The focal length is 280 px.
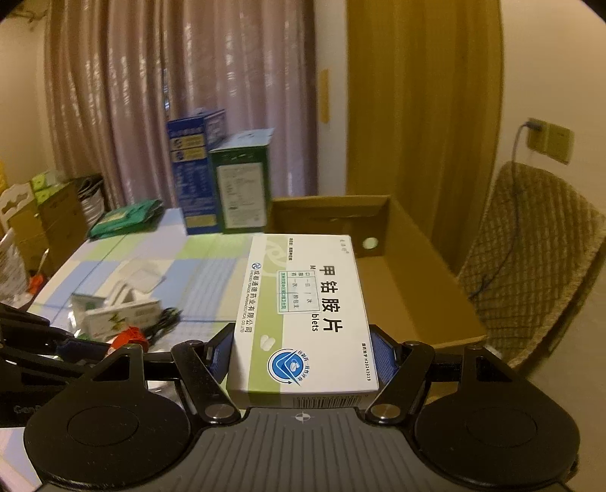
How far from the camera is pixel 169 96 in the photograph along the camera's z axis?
1.22 metres

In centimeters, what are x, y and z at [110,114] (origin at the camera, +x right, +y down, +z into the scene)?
(-114.2, -87.8, 123.1)

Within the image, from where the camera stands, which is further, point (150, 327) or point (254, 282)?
point (150, 327)

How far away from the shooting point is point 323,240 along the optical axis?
0.17m

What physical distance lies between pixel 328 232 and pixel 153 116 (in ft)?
4.59

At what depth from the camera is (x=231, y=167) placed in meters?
0.55

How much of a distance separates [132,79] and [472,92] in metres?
1.65

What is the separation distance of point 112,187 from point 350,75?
154.4 centimetres

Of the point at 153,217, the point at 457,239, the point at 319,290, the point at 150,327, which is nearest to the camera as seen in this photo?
the point at 319,290

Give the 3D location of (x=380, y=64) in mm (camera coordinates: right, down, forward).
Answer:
(200, -507, 580)

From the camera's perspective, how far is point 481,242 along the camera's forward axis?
2.436 feet

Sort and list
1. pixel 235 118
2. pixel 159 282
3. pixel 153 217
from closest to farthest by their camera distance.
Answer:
pixel 159 282
pixel 153 217
pixel 235 118

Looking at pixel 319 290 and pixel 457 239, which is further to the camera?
pixel 457 239

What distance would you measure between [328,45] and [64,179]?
5.090 ft

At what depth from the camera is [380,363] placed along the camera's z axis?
10.8 centimetres

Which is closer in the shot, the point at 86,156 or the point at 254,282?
the point at 254,282

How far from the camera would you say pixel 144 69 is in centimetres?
110.9

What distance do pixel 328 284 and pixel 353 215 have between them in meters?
0.36

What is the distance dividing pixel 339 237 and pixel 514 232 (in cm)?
69.5

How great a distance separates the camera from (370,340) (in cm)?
11.8

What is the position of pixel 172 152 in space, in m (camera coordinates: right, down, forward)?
(-0.279, -0.235, 0.532)

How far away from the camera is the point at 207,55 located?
1.16m

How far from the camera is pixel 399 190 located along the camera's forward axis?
0.78 meters
